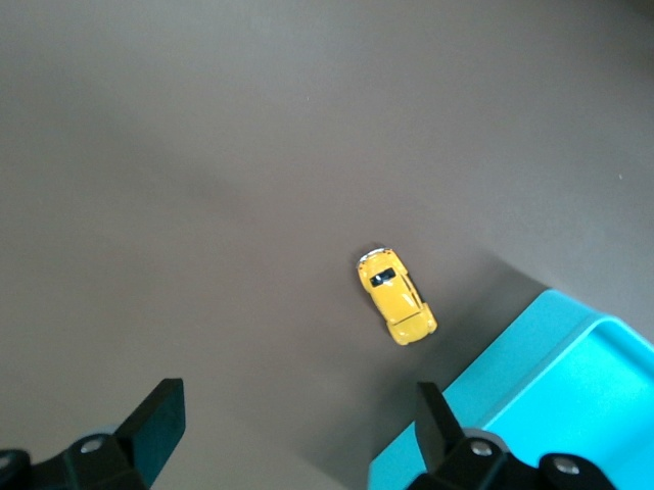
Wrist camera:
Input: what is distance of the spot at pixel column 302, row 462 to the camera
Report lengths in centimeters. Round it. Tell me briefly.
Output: Close to 48 centimeters.
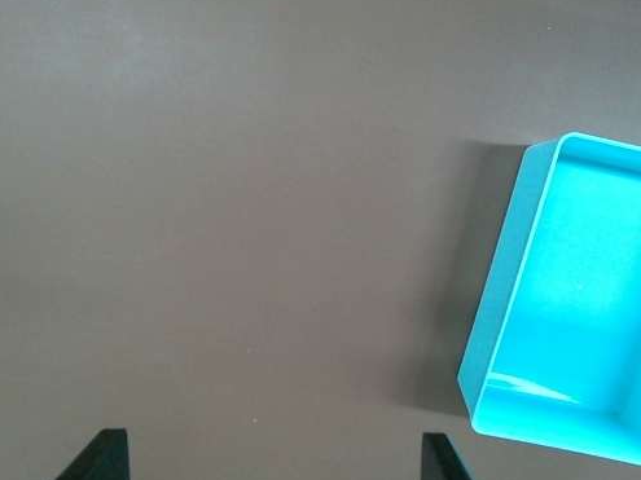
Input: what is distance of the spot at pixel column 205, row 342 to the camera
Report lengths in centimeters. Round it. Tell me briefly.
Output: Close to 62 centimeters.
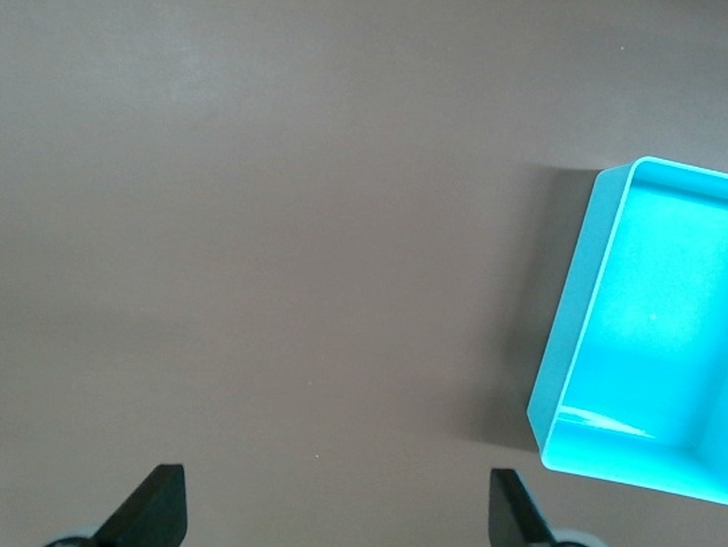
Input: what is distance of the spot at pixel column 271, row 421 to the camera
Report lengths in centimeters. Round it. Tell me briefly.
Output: Close to 63 centimeters.
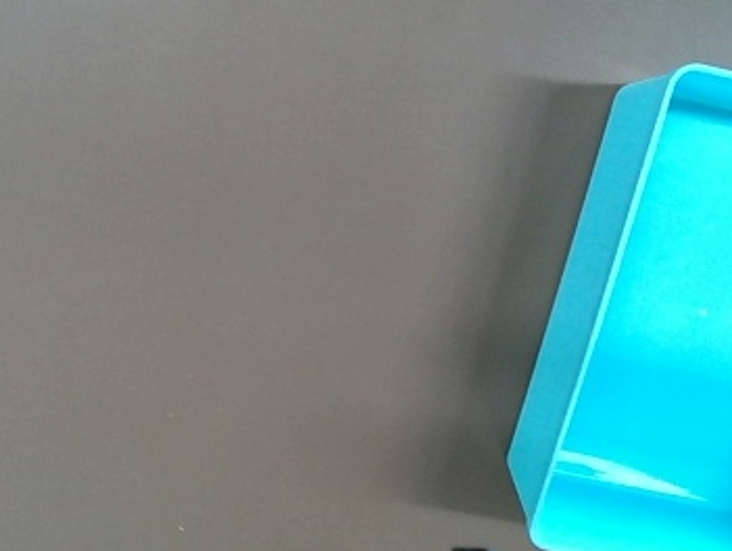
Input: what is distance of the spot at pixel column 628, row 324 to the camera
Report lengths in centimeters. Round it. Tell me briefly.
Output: Close to 63 centimeters.
